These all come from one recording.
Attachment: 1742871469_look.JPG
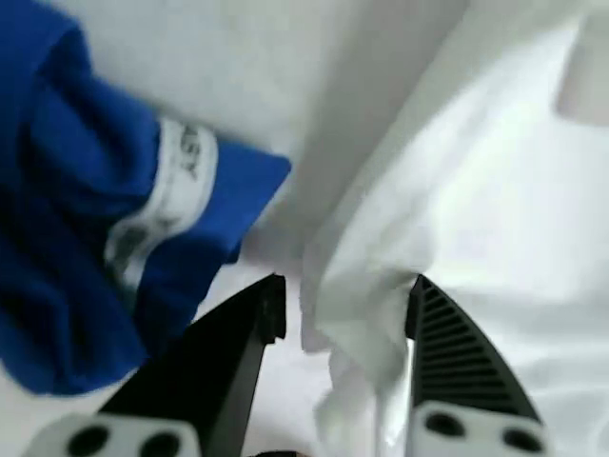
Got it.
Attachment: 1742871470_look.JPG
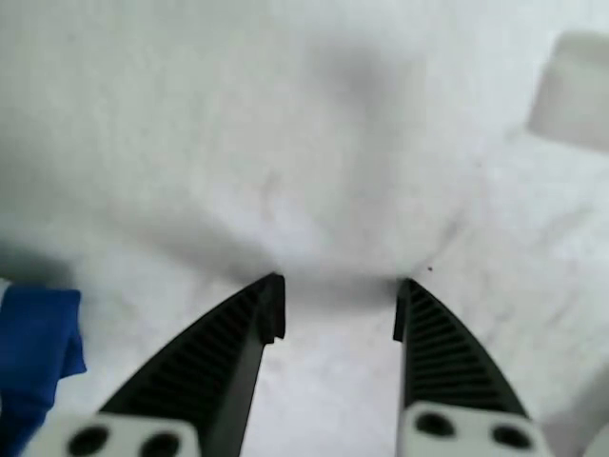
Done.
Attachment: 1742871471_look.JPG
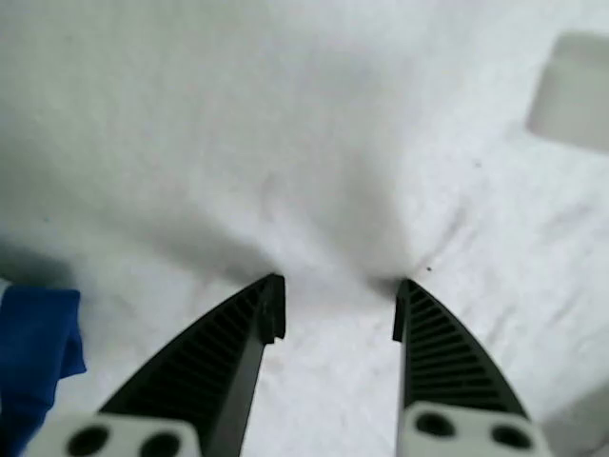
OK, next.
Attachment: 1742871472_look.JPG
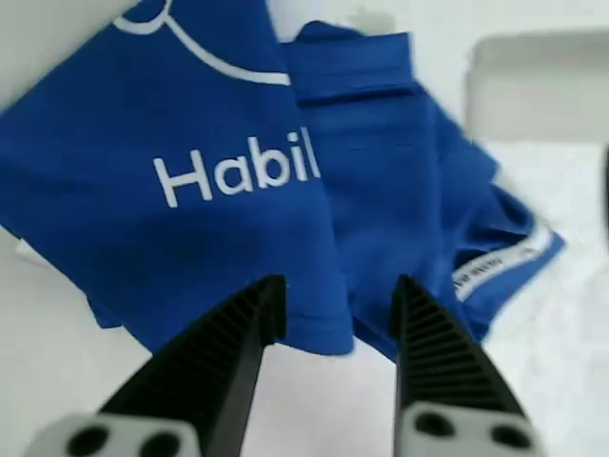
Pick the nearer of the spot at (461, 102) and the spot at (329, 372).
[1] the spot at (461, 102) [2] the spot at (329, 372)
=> [1] the spot at (461, 102)
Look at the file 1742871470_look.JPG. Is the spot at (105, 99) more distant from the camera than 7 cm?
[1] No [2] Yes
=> [2] Yes
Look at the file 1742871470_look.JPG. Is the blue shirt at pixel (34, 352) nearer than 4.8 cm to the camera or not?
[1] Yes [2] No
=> [2] No
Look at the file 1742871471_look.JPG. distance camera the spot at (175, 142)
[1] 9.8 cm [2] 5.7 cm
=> [1] 9.8 cm
